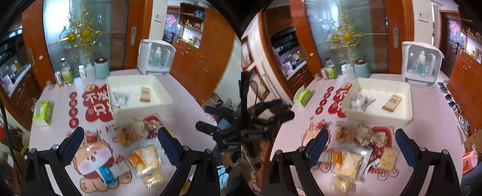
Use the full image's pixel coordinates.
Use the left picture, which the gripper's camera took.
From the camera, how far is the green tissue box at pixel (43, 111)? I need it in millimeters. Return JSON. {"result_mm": 348}
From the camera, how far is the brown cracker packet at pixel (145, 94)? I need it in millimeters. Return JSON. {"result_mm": 535}
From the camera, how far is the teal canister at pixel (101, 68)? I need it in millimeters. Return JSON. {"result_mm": 581}
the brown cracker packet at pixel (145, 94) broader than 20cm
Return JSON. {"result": false}
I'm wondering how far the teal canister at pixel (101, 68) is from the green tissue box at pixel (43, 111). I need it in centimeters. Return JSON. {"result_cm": 44.6}
